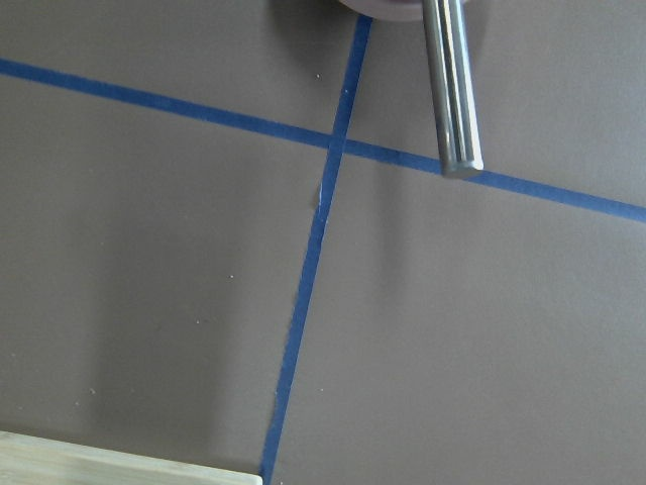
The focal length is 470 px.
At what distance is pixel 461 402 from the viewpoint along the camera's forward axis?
332mm

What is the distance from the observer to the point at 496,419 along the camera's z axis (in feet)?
1.095

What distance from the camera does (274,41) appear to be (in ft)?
1.034

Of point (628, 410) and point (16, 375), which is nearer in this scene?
point (16, 375)

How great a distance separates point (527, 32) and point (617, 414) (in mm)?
280

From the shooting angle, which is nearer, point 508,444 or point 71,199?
point 71,199

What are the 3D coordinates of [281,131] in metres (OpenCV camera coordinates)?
(-0.029, -0.074, 0.317)

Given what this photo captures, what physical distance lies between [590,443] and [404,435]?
0.137 metres

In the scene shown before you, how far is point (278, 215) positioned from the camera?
1.051 ft

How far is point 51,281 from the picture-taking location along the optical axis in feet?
1.037

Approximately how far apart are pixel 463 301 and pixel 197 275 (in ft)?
0.612

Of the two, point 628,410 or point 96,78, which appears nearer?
point 96,78

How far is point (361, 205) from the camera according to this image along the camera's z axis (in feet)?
1.058

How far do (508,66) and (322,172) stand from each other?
0.148 meters

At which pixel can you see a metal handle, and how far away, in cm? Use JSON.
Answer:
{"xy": [451, 91], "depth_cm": 21.2}

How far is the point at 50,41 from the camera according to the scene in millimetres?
309

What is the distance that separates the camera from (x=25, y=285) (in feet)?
1.034

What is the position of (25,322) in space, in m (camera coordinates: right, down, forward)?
(-0.203, 0.056, 0.316)
